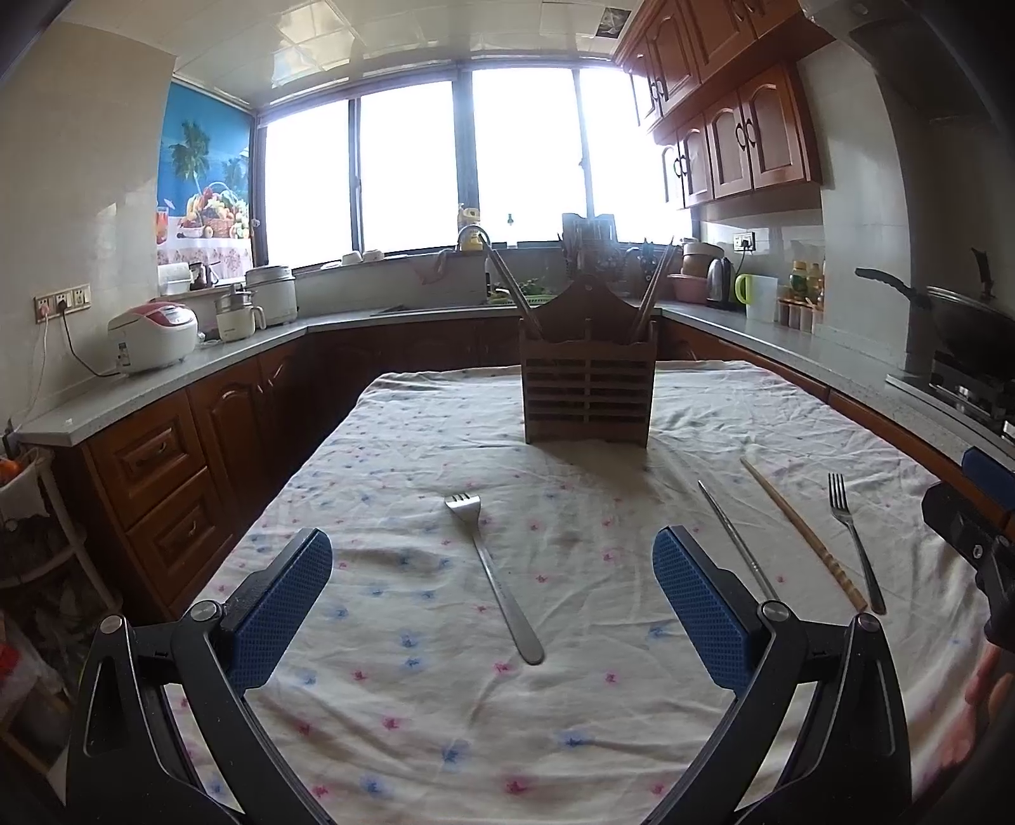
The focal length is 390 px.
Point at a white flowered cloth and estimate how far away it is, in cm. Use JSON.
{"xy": [403, 703], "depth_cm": 15.4}
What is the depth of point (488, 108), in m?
1.717
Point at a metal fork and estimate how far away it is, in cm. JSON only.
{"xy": [463, 505], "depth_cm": 30.7}
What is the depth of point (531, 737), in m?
0.134
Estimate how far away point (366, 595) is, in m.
0.230
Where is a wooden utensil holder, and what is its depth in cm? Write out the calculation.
Location: (583, 391)
Opposite edges: (522, 388), (652, 384)
Span in pixels = sqrt((652 - 522)^2 + (388 - 384)^2) = 130 px
Physical span ≈ 14.1 cm
Distance = focal length * physical span / span in pixels = 390 * 14.1 / 130 = 42.3 cm
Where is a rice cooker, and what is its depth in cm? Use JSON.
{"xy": [157, 333], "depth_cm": 84.0}
